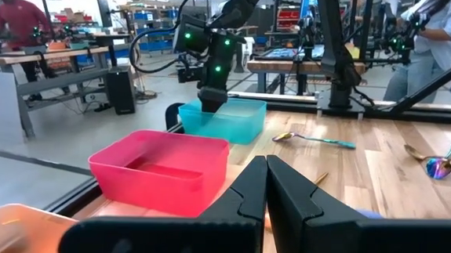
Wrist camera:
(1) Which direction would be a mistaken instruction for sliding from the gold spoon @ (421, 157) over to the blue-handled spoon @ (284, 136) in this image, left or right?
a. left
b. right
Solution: b
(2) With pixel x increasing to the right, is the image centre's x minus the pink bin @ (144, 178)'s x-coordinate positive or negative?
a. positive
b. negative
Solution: a
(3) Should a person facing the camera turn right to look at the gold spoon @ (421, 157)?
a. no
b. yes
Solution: a
